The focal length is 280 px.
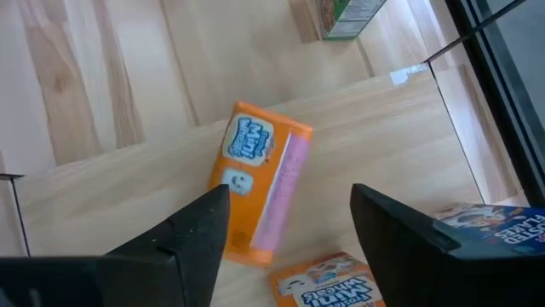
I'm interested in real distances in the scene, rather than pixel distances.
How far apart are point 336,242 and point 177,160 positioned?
0.160 metres

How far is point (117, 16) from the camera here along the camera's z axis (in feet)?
0.993

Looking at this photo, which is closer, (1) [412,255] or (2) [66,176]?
(1) [412,255]

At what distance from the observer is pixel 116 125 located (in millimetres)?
286

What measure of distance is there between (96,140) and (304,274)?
23.7 cm

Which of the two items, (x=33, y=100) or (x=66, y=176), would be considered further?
(x=33, y=100)

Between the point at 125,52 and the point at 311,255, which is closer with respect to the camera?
the point at 311,255

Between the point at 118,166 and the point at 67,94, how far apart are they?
113mm

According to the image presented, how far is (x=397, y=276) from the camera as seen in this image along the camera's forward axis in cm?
7.7

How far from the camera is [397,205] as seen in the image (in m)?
0.086

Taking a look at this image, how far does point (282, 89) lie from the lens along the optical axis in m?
0.315

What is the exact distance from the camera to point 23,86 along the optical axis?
280 millimetres

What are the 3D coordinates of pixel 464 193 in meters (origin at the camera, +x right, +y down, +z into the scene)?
(0.193, 0.040, 0.278)

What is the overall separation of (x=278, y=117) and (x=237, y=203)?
45mm

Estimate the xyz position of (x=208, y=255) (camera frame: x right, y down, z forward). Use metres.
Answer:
(-0.018, 0.029, 0.080)

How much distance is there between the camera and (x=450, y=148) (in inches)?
11.14

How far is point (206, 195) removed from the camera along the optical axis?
0.095 m
